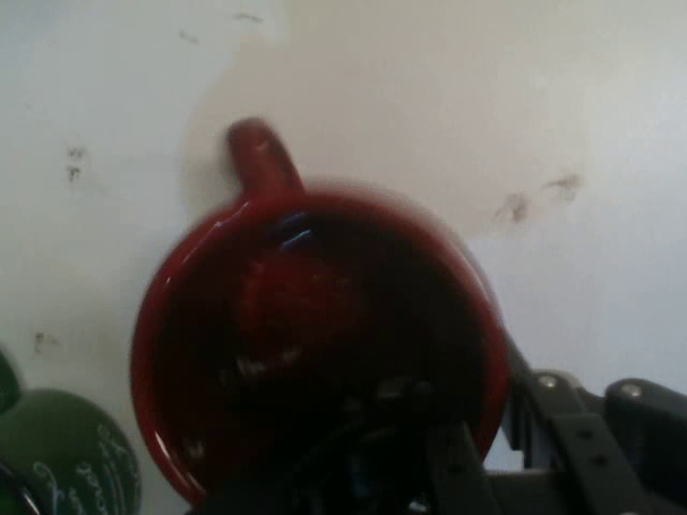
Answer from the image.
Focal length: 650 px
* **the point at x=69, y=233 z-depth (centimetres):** 26.6
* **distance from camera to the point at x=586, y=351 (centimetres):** 25.6
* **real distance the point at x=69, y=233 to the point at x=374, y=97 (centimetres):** 13.5
